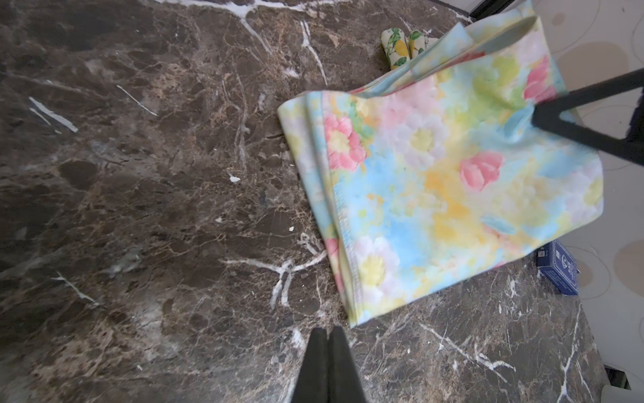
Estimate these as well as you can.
depth separation pixel column 177, row 192 to the small blue box @ column 557, row 268 = 202 mm.
viewer distance to the pastel skirt @ column 452, row 182 = 217 mm.
lens-to-pixel column 150, row 134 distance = 167 mm.
